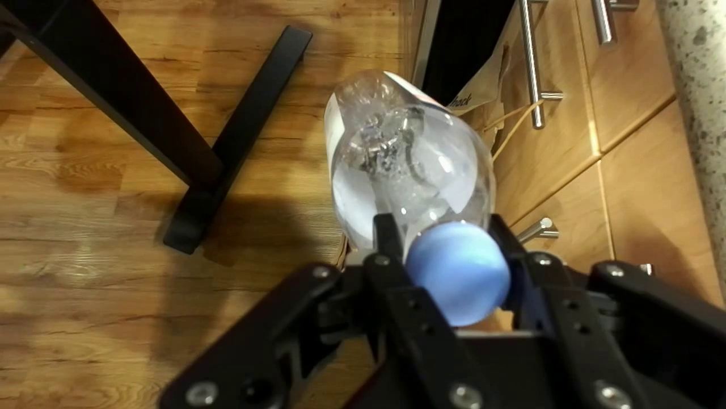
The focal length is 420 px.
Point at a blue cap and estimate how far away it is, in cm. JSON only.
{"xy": [458, 273], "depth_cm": 13.4}
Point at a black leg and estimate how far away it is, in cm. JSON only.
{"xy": [128, 94], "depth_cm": 59.3}
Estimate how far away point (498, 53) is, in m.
0.525
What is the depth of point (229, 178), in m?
0.991
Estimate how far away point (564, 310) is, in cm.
9.4
